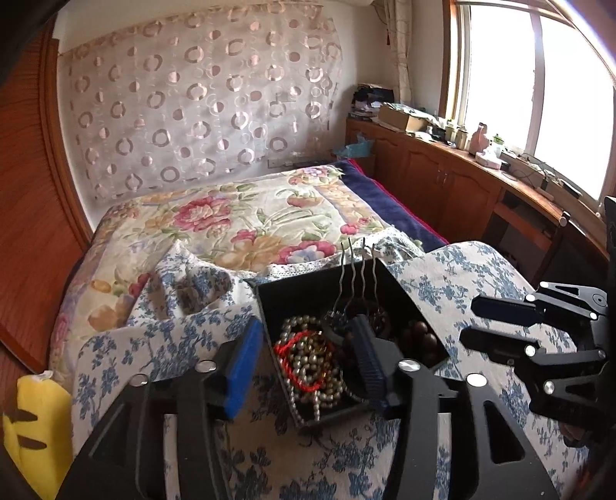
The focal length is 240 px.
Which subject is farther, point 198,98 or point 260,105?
point 260,105

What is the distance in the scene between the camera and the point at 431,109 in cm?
143.7

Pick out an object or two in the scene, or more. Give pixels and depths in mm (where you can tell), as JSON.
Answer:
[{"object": "black open box", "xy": [304, 294], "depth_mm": 222}, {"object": "dark metal hair comb", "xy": [353, 280], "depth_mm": 221}, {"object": "red cord bracelet", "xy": [286, 366]}, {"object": "pearl necklace", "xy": [308, 365]}, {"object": "floral cover", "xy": [230, 219], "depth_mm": 910}]

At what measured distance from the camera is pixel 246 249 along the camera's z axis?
29.54 inches

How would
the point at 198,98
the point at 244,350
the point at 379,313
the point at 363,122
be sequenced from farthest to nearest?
the point at 363,122
the point at 198,98
the point at 379,313
the point at 244,350

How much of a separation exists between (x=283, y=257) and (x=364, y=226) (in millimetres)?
349

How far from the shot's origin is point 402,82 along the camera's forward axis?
1.427 meters

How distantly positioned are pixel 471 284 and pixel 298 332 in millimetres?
254

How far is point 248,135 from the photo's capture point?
166.5cm

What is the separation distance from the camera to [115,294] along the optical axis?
1.827 feet

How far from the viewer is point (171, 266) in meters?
0.642

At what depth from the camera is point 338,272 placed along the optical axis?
0.223 metres

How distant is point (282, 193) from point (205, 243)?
18.06 inches

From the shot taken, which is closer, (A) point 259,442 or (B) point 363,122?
(A) point 259,442

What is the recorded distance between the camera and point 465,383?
0.062m

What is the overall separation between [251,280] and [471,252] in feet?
1.591

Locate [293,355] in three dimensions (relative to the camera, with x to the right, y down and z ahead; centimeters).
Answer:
(-1.3, 8.5, 20.2)

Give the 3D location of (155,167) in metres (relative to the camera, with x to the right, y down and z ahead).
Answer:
(-1.196, -0.743, 1.478)
